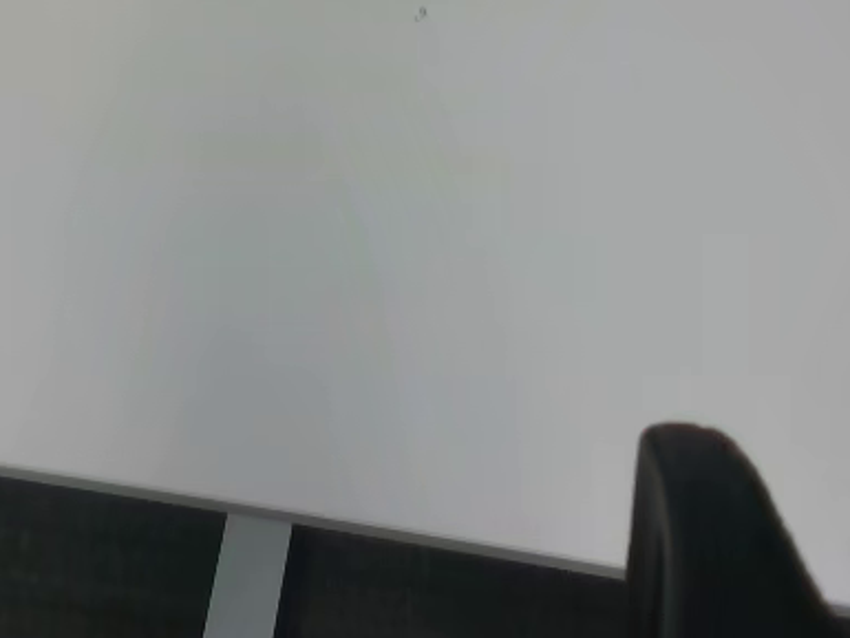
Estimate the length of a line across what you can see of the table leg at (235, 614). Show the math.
Real span: about 6.6 cm
Endpoints: (209, 610), (274, 621)
Span in the image = sqrt((274 - 209)^2 + (621 - 610)^2) = 66 px
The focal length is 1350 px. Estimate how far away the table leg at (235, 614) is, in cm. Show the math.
Depth = focal length * real span / span in the image = 1350 * 6.6 / 66 = 135.0 cm
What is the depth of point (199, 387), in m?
0.49
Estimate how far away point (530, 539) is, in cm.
47.0
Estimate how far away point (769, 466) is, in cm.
48.0
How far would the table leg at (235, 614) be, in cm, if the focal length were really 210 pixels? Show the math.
Depth = focal length * real span / span in the image = 210 * 6.6 / 66 = 21.0 cm
